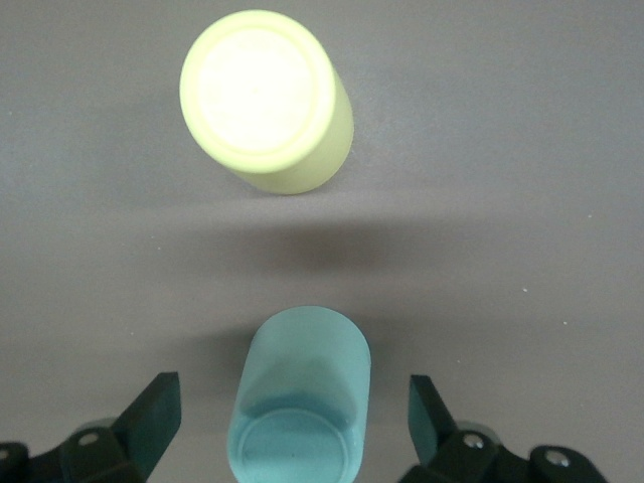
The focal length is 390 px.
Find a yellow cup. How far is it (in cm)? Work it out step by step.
Position in the image: (267, 106)
Opposite edges: (197, 141), (333, 68)
Span in the image = √((333 - 197)² + (141 - 68)²) = 154 px
True span ≈ 5.6 cm
Distance = focal length × true span / span in the image = 390 × 5.6 / 154 = 14.2 cm
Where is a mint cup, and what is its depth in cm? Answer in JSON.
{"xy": [298, 425], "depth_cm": 15.0}
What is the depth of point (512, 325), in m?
0.23
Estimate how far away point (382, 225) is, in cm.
22.4
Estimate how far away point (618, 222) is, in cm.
21.9
